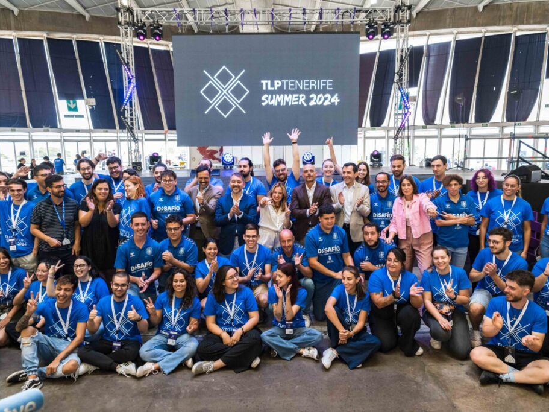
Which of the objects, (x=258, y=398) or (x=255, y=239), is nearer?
(x=258, y=398)

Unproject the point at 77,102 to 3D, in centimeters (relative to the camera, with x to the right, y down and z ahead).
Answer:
(-835, -439, 1550)

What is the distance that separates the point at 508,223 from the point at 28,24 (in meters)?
17.8

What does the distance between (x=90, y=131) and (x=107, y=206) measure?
14.3m

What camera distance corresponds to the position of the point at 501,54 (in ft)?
46.3

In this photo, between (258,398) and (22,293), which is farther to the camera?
(22,293)

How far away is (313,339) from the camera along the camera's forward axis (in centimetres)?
331

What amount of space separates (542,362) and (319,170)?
26.8 feet

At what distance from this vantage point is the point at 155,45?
16323 millimetres

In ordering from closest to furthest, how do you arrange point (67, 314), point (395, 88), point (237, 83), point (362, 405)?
point (362, 405) < point (67, 314) < point (237, 83) < point (395, 88)

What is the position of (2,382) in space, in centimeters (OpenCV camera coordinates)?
(-220, 143, 296)

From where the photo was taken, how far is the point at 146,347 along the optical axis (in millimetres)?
3137

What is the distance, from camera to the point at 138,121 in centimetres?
1658

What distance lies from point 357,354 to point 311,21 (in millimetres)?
8019

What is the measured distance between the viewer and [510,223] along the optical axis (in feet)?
12.7

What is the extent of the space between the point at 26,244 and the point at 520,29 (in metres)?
17.2

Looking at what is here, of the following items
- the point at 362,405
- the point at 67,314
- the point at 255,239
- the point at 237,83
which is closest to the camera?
the point at 362,405

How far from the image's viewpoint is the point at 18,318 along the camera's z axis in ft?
12.9

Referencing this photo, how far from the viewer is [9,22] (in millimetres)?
14284

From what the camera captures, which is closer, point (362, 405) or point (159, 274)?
point (362, 405)

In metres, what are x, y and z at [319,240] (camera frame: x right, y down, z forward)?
(0.48, 0.36, 3.83)

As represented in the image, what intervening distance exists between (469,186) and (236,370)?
4497 mm

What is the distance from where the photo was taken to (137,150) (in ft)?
35.7
